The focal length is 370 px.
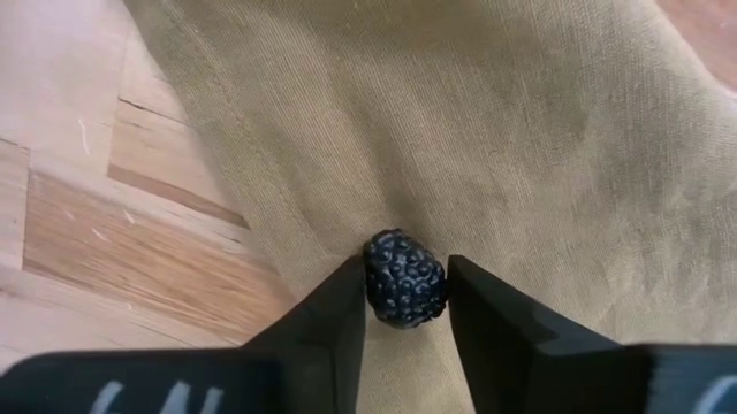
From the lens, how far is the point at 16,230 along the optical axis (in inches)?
4.48

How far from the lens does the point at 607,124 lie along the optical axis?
0.094 metres

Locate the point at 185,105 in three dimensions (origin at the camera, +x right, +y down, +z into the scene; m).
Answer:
(-0.051, -0.027, 0.100)

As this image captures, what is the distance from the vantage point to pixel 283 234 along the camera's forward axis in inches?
4.41

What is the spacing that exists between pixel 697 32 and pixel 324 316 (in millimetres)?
108

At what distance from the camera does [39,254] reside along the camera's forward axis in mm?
117

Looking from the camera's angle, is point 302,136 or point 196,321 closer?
point 302,136

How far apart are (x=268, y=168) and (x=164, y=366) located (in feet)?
0.243

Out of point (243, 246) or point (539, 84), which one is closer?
point (539, 84)

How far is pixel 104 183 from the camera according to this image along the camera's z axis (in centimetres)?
10.8

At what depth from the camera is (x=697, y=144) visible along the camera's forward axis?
95 millimetres

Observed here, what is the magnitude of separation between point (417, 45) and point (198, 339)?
119 mm

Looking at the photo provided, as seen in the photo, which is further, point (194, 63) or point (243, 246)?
point (243, 246)

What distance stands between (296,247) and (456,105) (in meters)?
0.061

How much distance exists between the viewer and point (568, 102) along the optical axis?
0.093 meters

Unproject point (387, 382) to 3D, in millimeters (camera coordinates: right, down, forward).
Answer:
(4, 64, 135)

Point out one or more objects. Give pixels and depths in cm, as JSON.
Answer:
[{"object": "blackberry", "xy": [404, 277], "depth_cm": 9.6}, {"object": "tan cloth", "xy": [506, 127], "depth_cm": 9.3}]

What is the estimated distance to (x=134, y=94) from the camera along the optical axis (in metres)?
0.099
